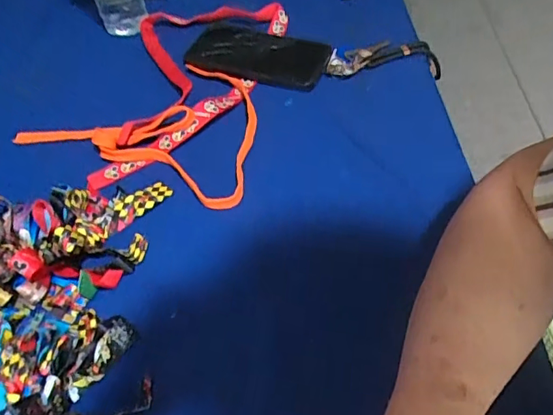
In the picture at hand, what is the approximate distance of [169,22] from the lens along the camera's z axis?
2.128 ft

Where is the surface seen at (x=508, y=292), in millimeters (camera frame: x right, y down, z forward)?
(147, 54, 306)

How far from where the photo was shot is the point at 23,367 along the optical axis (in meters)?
0.358

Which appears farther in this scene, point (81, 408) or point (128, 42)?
point (128, 42)

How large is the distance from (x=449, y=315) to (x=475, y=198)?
9.8 cm

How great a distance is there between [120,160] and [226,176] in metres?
0.109

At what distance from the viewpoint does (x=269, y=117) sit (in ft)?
1.760

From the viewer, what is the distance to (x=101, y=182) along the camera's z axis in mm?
495

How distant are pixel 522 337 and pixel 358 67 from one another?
35.3 centimetres

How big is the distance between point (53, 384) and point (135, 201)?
17.3 centimetres

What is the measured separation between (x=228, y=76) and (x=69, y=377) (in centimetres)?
34.8

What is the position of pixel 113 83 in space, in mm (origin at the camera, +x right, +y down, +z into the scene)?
(-235, -179, 733)

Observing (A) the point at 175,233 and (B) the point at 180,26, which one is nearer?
(A) the point at 175,233

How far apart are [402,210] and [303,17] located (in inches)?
17.79

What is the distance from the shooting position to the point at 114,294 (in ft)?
1.357

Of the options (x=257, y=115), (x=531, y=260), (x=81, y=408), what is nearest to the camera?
(x=531, y=260)

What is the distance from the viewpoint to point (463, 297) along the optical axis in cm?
31.1

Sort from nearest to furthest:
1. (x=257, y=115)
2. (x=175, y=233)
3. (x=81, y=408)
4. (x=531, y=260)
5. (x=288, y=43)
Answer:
(x=531, y=260) → (x=81, y=408) → (x=175, y=233) → (x=257, y=115) → (x=288, y=43)

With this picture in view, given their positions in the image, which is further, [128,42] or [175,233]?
[128,42]

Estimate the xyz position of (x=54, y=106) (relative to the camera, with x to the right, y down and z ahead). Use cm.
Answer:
(-33.8, -15.4, 77.7)

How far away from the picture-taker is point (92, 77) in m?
0.733

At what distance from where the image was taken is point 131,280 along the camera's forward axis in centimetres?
42.3

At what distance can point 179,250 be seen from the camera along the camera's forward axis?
1.485 feet
